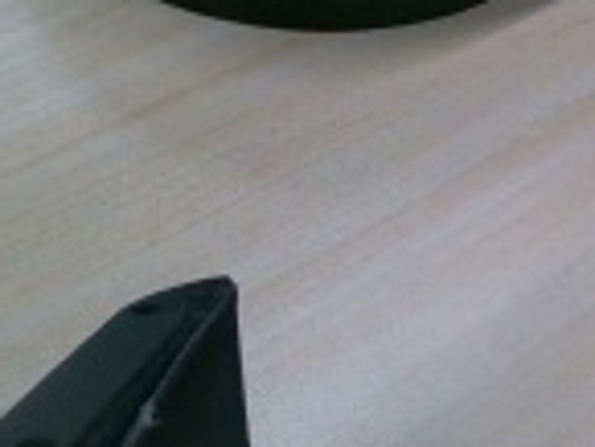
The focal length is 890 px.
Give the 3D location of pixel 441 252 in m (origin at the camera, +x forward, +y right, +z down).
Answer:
(0.168, 0.027, 0.005)

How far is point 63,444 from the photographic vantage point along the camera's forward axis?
70 mm

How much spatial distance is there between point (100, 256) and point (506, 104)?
0.087 meters

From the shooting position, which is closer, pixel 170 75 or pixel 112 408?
pixel 112 408

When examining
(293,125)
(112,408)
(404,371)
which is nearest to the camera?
(112,408)

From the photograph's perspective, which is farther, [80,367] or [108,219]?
[108,219]

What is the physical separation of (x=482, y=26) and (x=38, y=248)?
10.4 cm

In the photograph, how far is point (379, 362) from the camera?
15.5cm

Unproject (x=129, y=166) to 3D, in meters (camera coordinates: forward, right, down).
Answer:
(0.178, -0.030, -0.011)

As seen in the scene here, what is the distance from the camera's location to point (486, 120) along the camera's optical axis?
186 mm

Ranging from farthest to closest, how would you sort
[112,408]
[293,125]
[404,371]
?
[293,125]
[404,371]
[112,408]

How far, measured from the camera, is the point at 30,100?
0.608 feet

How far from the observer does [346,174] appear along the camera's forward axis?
178mm

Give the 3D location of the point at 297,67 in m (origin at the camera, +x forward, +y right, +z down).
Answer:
(0.192, 0.001, -0.033)

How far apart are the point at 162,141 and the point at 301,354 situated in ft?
0.172

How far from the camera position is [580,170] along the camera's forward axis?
0.179 m

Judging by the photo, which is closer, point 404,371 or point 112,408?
point 112,408

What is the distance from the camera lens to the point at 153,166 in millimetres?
178

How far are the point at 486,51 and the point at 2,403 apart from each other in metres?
0.120

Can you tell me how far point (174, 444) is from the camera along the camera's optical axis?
83mm

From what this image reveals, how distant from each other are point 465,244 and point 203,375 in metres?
0.089

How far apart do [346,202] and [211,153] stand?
28mm

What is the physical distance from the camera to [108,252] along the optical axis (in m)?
0.168
